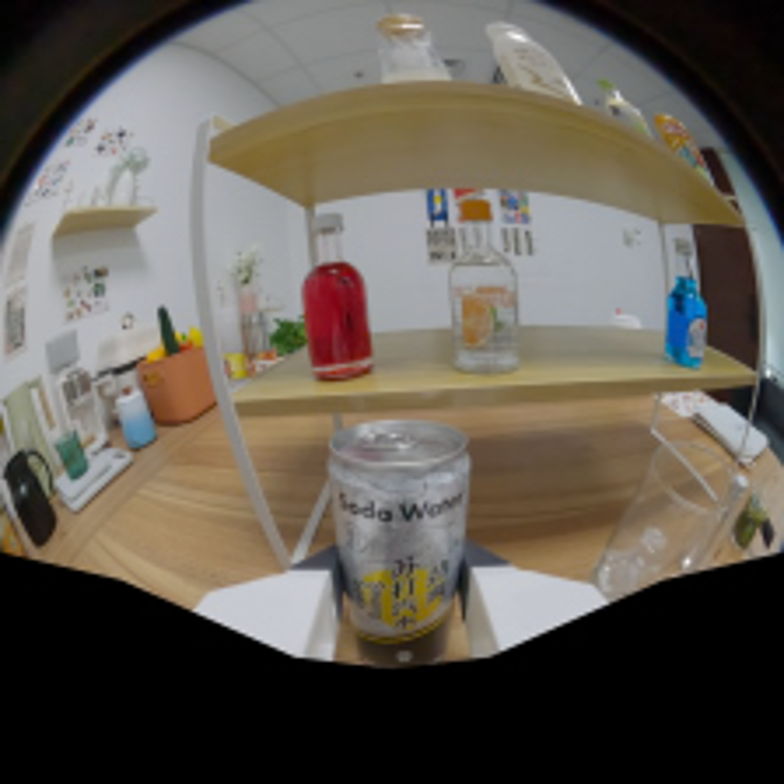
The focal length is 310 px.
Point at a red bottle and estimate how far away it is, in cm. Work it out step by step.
Position in the image: (337, 320)
Endpoints: (302, 300), (365, 293)
Size in pixels = sqrt((365 - 302)**2 + (300 - 293)**2) = 63 px
Physical size ~ 3.6 cm
Distance from the camera = focal length * physical size / size in pixels = 310 * 3.6 / 63 = 17.7 cm
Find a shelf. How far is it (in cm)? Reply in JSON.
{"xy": [526, 365], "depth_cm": 17.1}
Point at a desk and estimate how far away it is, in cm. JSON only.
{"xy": [176, 509], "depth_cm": 28.9}
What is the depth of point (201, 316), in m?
0.141
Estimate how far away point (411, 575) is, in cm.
9.2
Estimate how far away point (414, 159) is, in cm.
18.9
